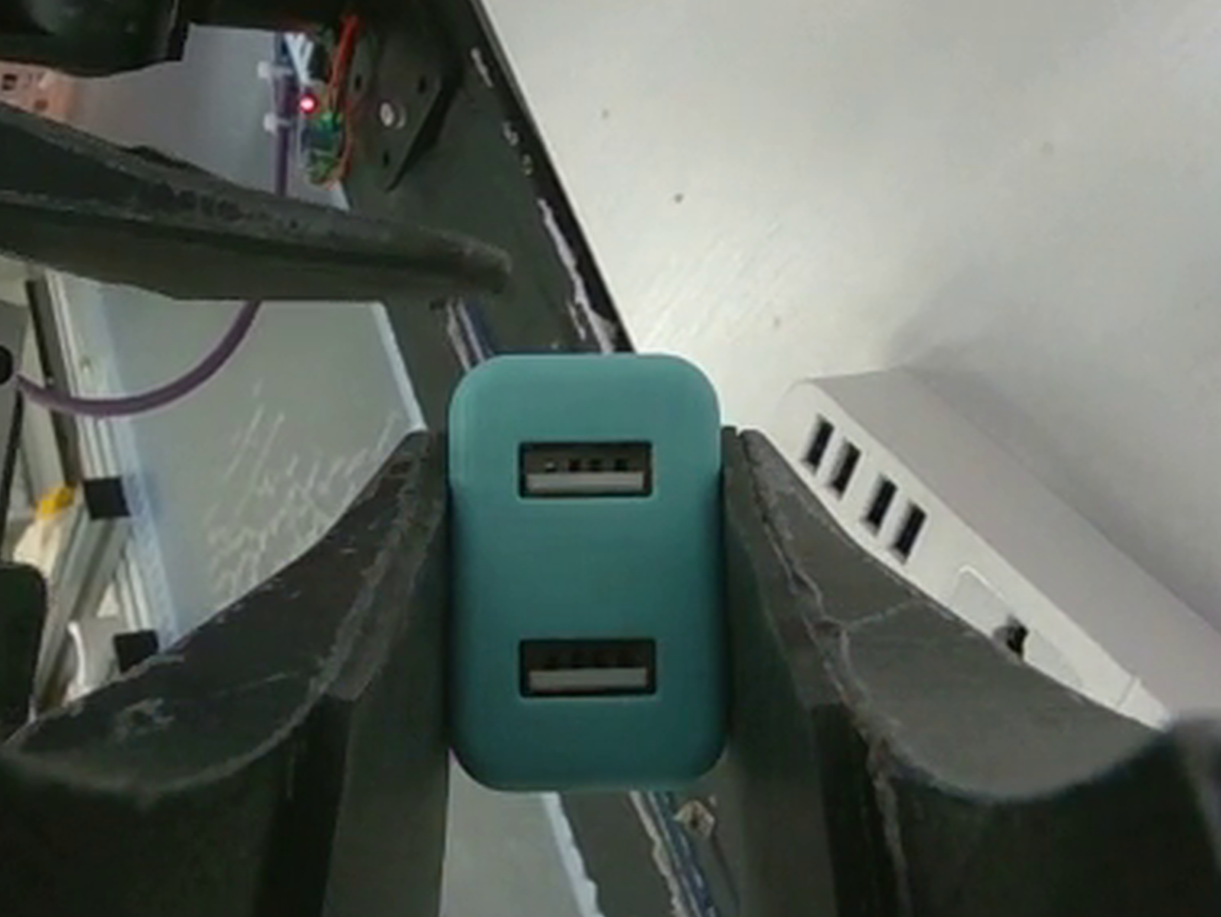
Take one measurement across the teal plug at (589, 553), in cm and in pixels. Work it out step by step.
Physical size ≈ 3.9 cm
Edges: (589, 356), (589, 786)
Size in pixels = 786 - 356 = 430 px
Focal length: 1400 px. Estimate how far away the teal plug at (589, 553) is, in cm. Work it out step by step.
Distance from the camera = focal length × physical size / size in pixels = 1400 × 3.9 / 430 = 12.7 cm
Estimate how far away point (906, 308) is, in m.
0.327
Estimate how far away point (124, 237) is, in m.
0.166
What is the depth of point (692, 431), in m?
0.128
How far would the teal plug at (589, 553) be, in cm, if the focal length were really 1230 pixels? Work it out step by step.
Distance from the camera = focal length × physical size / size in pixels = 1230 × 3.9 / 430 = 11.2 cm
